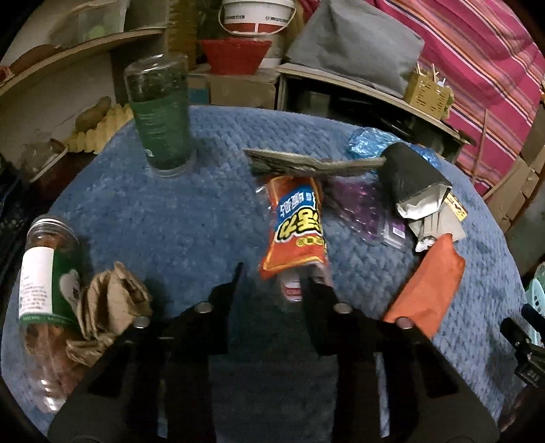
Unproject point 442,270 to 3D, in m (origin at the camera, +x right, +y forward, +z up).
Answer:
(0.155, 0.142, -0.048)

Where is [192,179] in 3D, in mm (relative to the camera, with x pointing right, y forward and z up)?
(-83, 206, 39)

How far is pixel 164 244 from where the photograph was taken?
0.152m

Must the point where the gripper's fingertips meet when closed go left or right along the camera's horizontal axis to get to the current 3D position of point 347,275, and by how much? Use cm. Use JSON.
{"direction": "right", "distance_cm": 5.9}

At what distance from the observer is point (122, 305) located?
3.24 inches

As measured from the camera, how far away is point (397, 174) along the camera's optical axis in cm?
17.8

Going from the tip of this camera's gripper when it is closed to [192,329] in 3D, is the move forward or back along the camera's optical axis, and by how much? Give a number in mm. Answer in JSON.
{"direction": "back", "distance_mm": 64}

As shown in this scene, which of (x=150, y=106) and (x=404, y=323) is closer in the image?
(x=404, y=323)

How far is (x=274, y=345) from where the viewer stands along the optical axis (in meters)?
0.114

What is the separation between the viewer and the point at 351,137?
0.255 meters

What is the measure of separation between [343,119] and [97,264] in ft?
2.911

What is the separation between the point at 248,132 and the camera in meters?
0.271

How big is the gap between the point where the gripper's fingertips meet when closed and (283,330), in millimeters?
40

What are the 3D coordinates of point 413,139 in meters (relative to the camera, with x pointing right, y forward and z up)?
(0.531, 0.625, 0.293)

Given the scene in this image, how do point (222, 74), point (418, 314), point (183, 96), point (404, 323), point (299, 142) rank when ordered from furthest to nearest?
point (222, 74)
point (299, 142)
point (183, 96)
point (418, 314)
point (404, 323)

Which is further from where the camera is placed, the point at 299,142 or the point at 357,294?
the point at 299,142

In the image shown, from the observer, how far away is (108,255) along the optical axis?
0.440 ft

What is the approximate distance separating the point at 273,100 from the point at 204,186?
17.38 inches

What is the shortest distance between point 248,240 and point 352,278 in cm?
8.8

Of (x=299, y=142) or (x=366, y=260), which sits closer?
(x=366, y=260)

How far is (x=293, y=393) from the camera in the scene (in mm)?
93

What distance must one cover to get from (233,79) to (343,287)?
589 mm

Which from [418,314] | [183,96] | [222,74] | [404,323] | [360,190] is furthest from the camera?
[222,74]

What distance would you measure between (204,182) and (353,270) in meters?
0.163

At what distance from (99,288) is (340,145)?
1.011 ft

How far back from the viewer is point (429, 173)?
16.3cm

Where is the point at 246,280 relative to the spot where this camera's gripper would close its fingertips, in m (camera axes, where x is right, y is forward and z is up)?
(-0.018, 0.013, -0.010)
